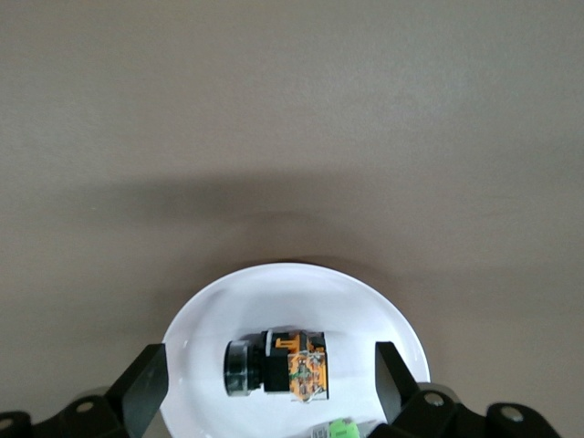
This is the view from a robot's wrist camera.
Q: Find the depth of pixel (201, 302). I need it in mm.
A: 236 mm
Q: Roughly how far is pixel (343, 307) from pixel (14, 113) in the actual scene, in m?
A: 0.254 m
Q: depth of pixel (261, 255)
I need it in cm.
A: 24.0 cm
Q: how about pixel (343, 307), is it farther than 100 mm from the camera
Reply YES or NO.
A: YES
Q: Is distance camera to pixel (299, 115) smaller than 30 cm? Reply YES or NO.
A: YES
